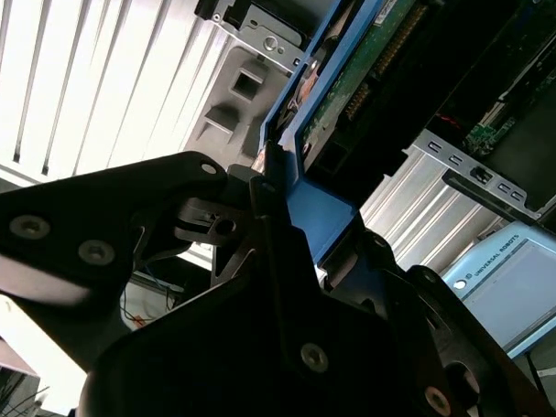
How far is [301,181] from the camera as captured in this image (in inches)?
4.90

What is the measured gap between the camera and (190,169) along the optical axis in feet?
0.350

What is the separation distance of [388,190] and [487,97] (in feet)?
0.581

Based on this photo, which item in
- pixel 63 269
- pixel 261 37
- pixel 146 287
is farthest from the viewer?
pixel 146 287

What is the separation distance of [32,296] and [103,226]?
0.060 feet

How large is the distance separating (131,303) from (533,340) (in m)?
1.431

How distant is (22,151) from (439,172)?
56.7 cm

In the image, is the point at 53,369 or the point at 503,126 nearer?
the point at 53,369

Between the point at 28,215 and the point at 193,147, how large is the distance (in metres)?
0.413

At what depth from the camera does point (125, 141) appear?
1.577 feet

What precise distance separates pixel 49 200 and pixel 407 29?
10.6 centimetres

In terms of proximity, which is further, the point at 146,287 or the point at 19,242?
the point at 146,287

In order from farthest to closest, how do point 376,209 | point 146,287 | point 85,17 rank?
point 146,287
point 376,209
point 85,17

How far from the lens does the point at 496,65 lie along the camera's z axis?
0.367 metres

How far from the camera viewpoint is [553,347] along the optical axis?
72.62 inches

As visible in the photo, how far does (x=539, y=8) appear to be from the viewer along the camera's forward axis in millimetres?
363

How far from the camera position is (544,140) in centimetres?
37.7

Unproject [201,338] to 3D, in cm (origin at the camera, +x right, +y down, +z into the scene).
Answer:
(-1.4, 2.4, 6.6)

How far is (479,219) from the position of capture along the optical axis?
0.515 m

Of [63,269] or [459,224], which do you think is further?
[459,224]

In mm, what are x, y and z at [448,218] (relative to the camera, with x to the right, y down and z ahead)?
(244, 14, 517)

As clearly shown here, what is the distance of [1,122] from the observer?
0.474 meters

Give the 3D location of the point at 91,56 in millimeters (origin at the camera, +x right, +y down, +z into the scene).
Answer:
(-223, -182, 428)
